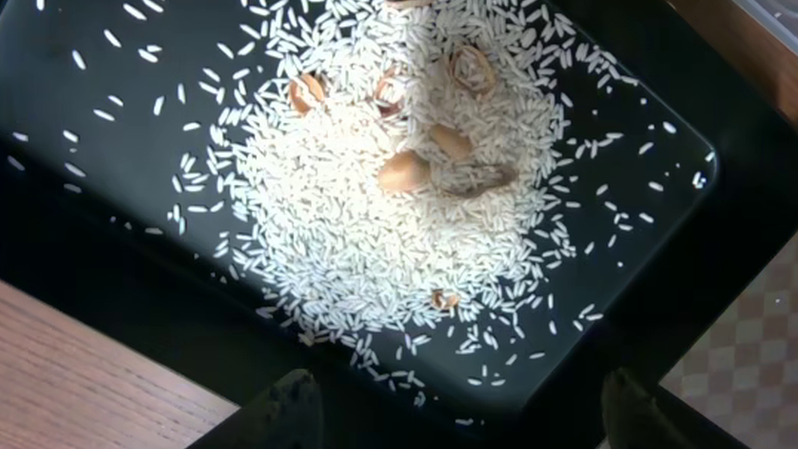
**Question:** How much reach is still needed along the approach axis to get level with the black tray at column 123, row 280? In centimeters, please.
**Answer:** 7.3 centimeters

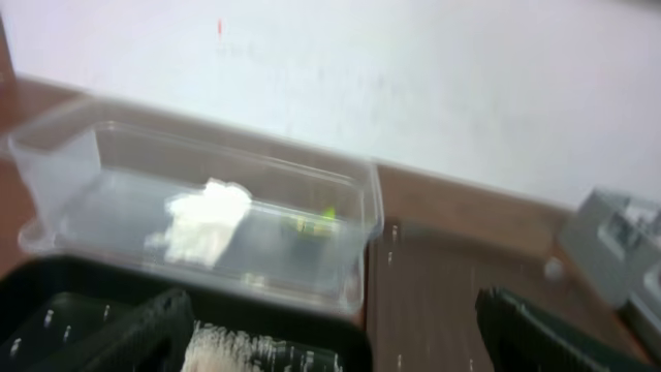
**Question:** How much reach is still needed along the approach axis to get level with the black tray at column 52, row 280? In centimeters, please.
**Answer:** 13.3 centimeters

